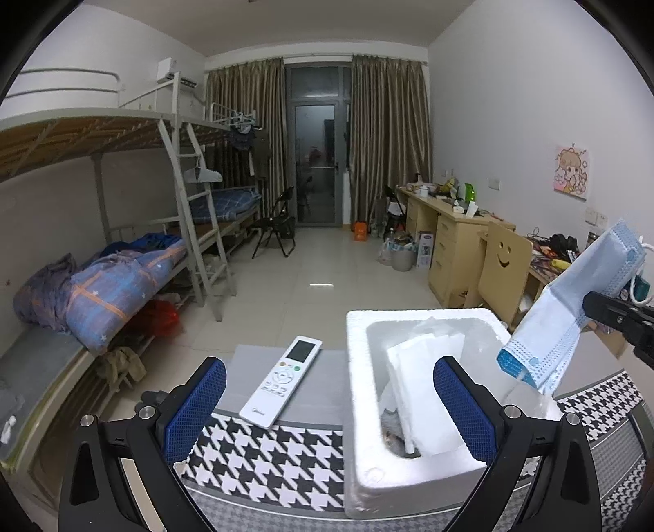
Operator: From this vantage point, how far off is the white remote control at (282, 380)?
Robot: about 34.5 cm
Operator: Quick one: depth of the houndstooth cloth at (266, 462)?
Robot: about 24.4 cm
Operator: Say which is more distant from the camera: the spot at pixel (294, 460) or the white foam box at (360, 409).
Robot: the spot at pixel (294, 460)
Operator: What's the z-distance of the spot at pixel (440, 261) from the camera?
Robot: about 189.6 cm
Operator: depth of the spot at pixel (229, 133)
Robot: about 216.4 cm
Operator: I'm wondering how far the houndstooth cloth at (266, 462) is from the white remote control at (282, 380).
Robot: about 12.7 cm
